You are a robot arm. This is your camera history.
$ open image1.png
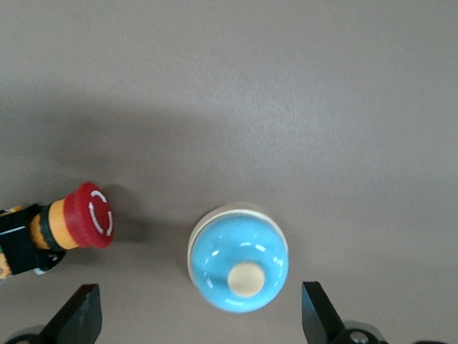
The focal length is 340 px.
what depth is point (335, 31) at 8.3 inches.
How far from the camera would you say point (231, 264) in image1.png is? 7.5 inches.
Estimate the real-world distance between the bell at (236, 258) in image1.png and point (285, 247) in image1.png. 1.5 inches.
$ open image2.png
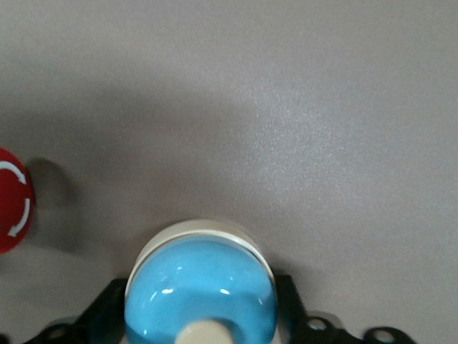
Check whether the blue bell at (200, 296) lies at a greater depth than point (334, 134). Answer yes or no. No.
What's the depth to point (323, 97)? 5.7 inches.
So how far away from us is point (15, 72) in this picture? 5.2 inches.
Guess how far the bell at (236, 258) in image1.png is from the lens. 7.5 inches.
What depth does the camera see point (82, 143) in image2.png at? 5.4 inches.
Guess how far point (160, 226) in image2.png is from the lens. 5.7 inches.
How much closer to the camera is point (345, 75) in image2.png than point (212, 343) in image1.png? 3.5 inches.
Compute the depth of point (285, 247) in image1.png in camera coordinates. 8.4 inches.
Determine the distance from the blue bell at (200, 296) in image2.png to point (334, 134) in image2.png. 3.3 inches.
